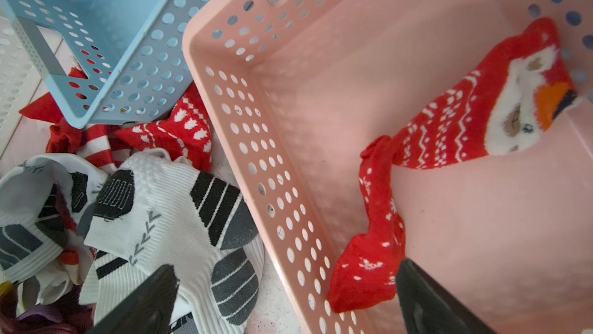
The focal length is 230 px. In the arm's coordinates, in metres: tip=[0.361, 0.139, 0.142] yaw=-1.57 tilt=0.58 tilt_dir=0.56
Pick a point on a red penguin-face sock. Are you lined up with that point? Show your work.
Red penguin-face sock: at (457, 135)
Spot straight below the gripper: (328, 208)
Gap right in the image ≈ 0.089 m
Gap up in the image ≈ 0.059 m
Image right, in the arm's axes = (cos(yaw), sin(yaw)) = (cos(-1.57), sin(-1.57)) = (0.001, -1.000)
Image up, in the arm's axes = (-sin(yaw), cos(yaw)) = (1.000, 0.001)
Move = gap right × image right + gap up × image up = 0.089 × (0.001, -1.000) + 0.059 × (1.000, 0.001) = (0.059, -0.089) m
New position = tip + move = (0.361, 0.139) + (0.059, -0.089) = (0.420, 0.050) m
Length of the move = √(0.059² + (-0.089)²) = 0.107 m
Lined up (within 0.02 m)? 0.107 ≥ 0.02, so no
